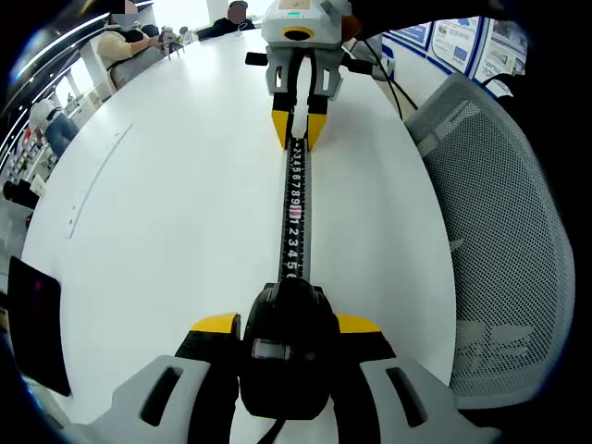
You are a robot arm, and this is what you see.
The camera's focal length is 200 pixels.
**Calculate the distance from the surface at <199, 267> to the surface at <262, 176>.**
About 0.121 m.

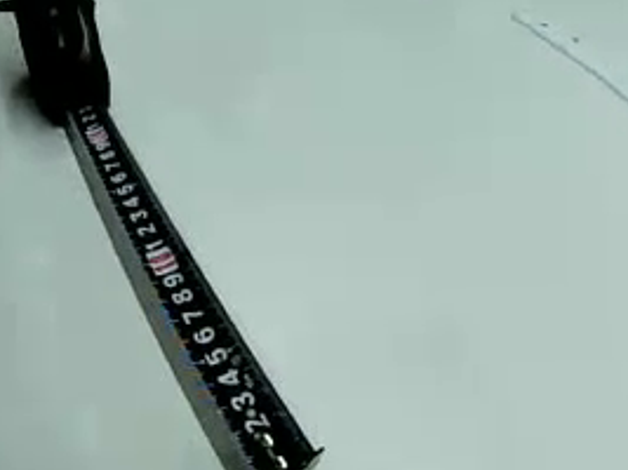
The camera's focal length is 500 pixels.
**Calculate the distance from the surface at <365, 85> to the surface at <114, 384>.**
About 0.229 m.

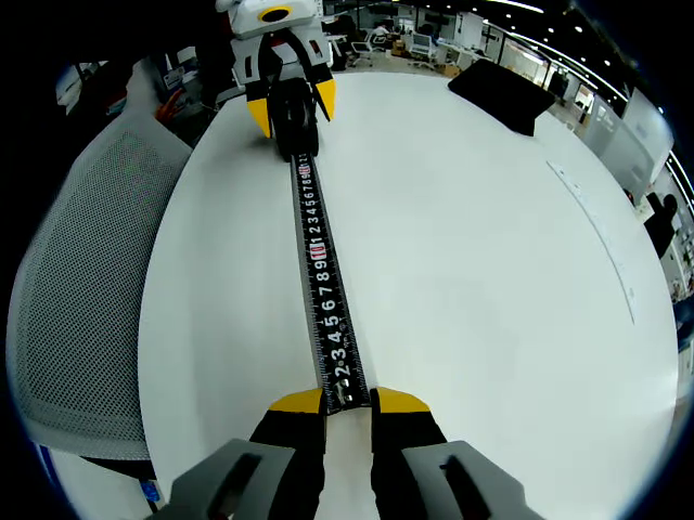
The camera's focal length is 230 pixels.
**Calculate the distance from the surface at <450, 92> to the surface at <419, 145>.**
About 0.281 m.

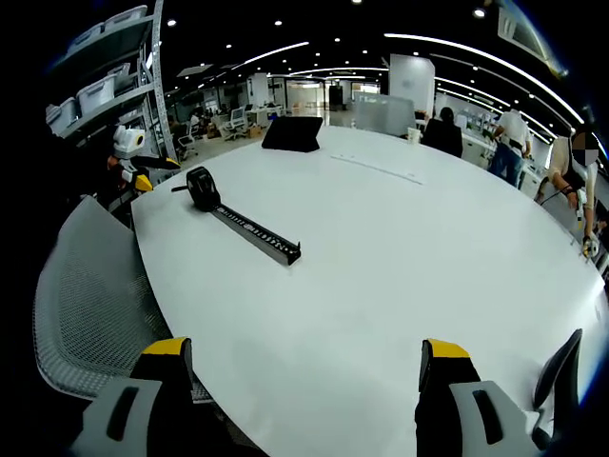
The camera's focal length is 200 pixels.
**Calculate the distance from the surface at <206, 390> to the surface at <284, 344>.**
About 0.095 m.

